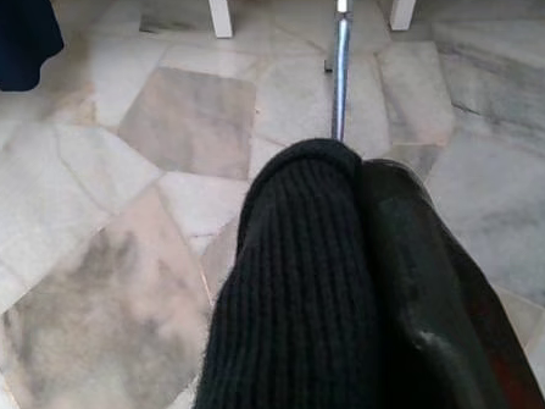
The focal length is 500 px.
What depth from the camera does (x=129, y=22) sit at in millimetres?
1137

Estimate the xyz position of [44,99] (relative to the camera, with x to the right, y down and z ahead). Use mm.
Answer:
(-472, -217, 1025)

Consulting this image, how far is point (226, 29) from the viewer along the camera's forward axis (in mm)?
1071

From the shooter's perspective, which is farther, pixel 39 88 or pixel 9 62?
pixel 39 88

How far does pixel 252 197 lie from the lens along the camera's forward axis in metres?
0.087

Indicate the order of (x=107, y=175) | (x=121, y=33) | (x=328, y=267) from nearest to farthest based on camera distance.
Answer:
(x=328, y=267)
(x=107, y=175)
(x=121, y=33)

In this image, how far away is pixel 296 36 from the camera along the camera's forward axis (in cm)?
108.2

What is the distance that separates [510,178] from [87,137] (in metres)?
0.792

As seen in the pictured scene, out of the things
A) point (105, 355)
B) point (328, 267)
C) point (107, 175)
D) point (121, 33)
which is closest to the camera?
point (328, 267)

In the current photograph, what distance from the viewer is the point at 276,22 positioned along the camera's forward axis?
110.7 centimetres

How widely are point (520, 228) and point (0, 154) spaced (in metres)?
0.958

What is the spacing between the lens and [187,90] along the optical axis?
1.014 metres

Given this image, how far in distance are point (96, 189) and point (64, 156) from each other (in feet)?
0.357

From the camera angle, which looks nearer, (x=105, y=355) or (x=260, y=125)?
(x=105, y=355)

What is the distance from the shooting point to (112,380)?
72.6 cm

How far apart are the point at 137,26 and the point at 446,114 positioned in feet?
2.318

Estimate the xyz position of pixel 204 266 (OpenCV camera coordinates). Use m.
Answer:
(-0.112, 0.103, 0.813)

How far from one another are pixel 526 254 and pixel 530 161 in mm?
189

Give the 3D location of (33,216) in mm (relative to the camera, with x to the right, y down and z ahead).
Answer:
(-425, 22, 879)

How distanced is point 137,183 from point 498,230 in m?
0.634

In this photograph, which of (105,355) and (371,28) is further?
(371,28)

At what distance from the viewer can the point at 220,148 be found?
93.3 cm

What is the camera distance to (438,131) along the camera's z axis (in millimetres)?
927
